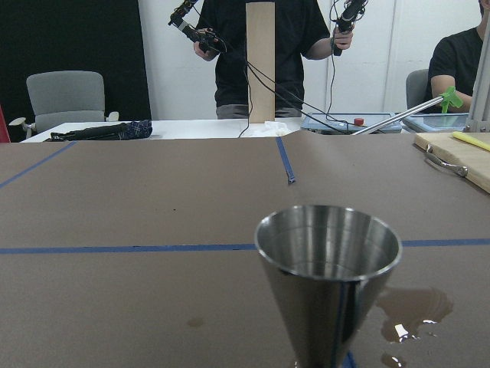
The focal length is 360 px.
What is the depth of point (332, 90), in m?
2.52
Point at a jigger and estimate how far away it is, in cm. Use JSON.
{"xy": [331, 257], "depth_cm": 14.2}
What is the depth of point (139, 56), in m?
2.26
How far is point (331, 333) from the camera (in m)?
0.12
